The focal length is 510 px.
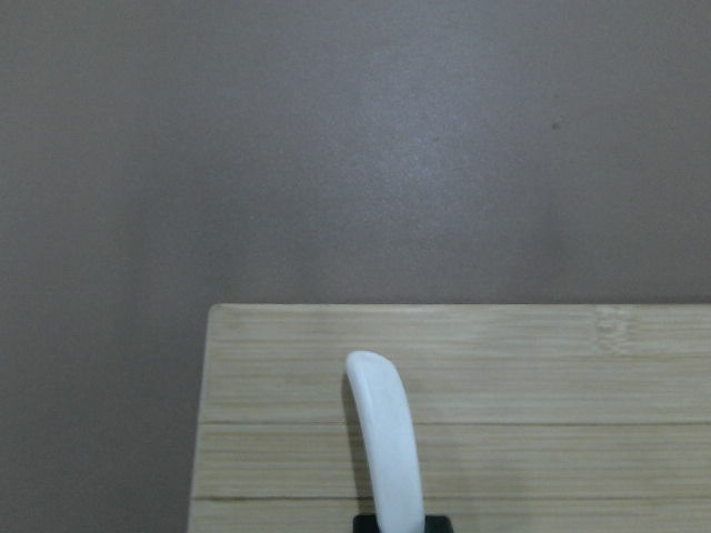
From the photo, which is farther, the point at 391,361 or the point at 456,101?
the point at 456,101

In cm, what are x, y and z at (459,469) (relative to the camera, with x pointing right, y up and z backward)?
(3.3, -6.6, -16.6)

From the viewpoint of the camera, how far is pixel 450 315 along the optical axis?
0.603ft

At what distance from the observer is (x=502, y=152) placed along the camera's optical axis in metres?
0.227

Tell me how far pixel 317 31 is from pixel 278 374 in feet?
0.549

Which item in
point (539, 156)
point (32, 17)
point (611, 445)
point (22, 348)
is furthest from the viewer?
point (32, 17)

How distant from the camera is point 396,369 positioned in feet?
0.579

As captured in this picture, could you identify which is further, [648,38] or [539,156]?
[648,38]

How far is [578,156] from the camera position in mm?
227

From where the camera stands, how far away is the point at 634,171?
0.738 ft

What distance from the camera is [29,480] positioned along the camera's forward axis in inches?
6.97

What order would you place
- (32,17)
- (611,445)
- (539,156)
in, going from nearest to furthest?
1. (611,445)
2. (539,156)
3. (32,17)

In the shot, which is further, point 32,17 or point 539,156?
point 32,17

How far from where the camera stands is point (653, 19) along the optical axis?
0.255 meters

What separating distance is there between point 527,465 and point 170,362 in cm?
13.0

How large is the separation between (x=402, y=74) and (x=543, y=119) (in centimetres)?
6.8

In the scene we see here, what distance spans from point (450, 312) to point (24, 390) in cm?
15.8

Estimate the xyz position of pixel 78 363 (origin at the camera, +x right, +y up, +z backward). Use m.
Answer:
(-0.104, -0.037, -0.191)

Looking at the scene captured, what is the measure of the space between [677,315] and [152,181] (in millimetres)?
212

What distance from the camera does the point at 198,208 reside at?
0.703 ft

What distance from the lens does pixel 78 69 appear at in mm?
237

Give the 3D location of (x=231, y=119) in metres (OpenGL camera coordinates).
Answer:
(-0.056, 0.065, -0.230)

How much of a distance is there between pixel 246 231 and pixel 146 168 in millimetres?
53
